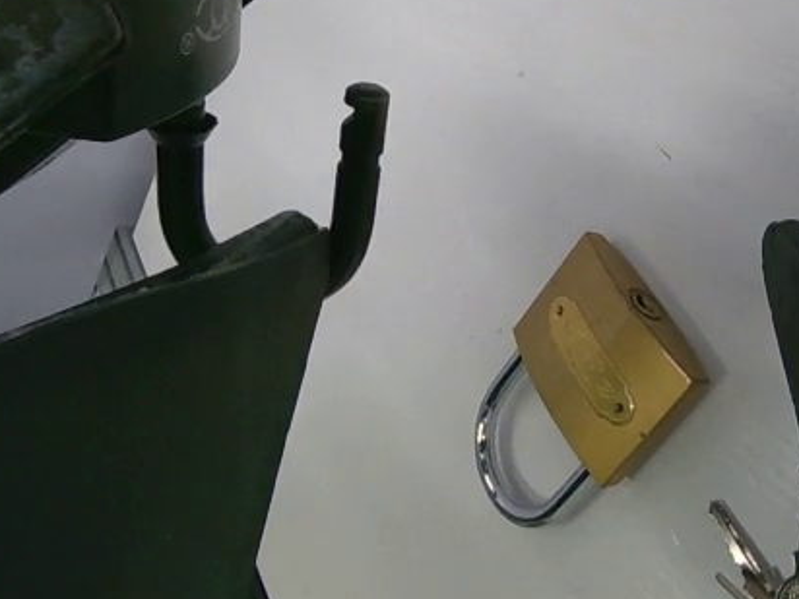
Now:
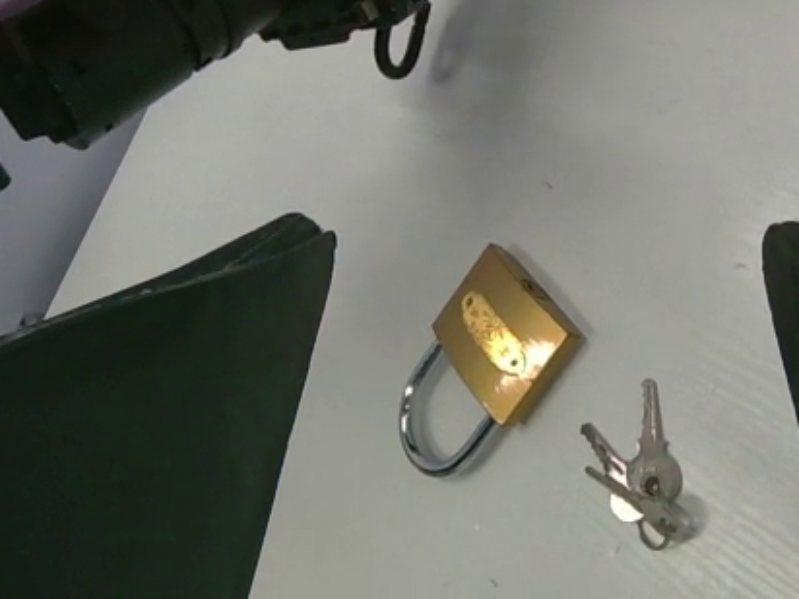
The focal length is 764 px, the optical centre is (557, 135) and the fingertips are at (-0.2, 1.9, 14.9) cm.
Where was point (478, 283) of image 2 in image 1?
[570, 287]
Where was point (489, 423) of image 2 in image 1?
[584, 474]
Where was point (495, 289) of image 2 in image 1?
[593, 299]
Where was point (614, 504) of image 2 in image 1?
out of view
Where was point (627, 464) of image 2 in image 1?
[778, 582]
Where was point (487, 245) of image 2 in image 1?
[584, 234]
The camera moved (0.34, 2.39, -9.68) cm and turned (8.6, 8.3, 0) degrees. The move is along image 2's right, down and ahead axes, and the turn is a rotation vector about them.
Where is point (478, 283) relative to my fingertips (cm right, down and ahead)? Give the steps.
Match in image 1: (570, 287)
Lens distortion: small
Without the rotation = (570, 287) rotated by (-8.6, -8.3, 0) degrees = (457, 413)
Parallax in y = 413 - 283 = 130 px
Pixels from centre = 413 - 135 = 278 px
Depth = (focal length × move down - pixels from centre × move ahead) / parallax = (764 × 2.39 - 278 × (-9.68)) / 130 = (1825.96 - (-2691.04)) / 130 = 4517 / 130 = 34.7 cm
Right of the camera = (x - centre x) × depth / focal length = (478 - 557) × 34.7 / 764 = -3.6 cm
Down from the camera = (y - centre y) × depth / focal length = (283 - 135) × 34.7 / 764 = 6.7 cm
Offset = (right, down, depth) - fingertips = (-3.6, 6.7, 34.7) - (-0.2, 1.9, 14.9) = (-3.4, 4.8, 19.8) cm
Between the fingers? no
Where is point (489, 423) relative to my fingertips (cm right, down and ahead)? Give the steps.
Match in image 1: (584, 474)
Lens distortion: small
Without the rotation = (584, 474) rotated by (-8.6, -8.3, 0) degrees = (470, 625)
Parallax in y = 625 - 423 = 202 px
Pixels from centre = 625 - 135 = 490 px
Depth = (focal length × move down - pixels from centre × move ahead) / parallax = (764 × 2.39 - 490 × (-9.68)) / 202 = (1825.96 - (-4743.2)) / 202 = 6569.16 / 202 = 32.5 cm
Right of the camera = (x - centre x) × depth / focal length = (489 - 557) × 32.5 / 764 = -2.9 cm
Down from the camera = (y - centre y) × depth / focal length = (423 - 135) × 32.5 / 764 = 12.3 cm
Offset = (right, down, depth) - fingertips = (-2.9, 12.3, 32.5) - (-0.2, 1.9, 14.9) = (-2.7, 10.4, 17.6) cm
Between the fingers? no
